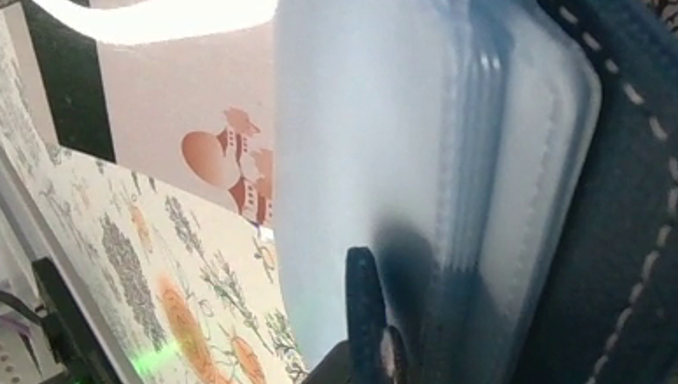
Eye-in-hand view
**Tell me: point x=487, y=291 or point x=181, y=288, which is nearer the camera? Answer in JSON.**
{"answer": "point x=487, y=291"}

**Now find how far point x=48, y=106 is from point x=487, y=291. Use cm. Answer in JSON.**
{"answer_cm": 11.4}

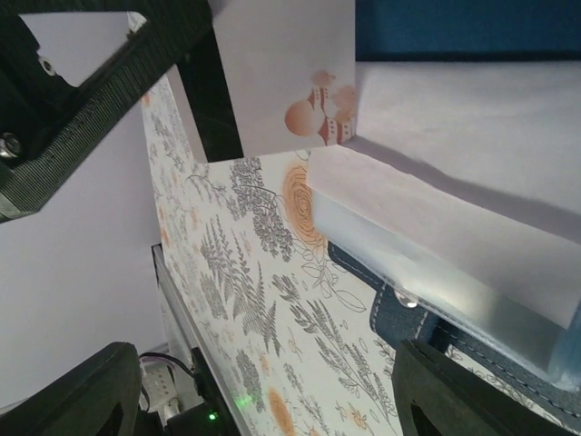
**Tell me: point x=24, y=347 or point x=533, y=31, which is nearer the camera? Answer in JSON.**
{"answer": "point x=533, y=31"}

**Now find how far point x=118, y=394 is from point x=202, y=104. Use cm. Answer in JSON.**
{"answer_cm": 8.0}

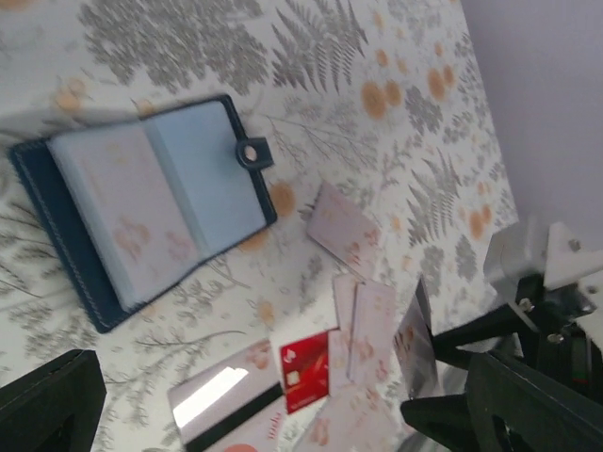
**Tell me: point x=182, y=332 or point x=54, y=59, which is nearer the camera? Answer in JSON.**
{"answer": "point x=54, y=59"}

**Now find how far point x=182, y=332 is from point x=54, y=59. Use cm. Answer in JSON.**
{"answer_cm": 18.0}

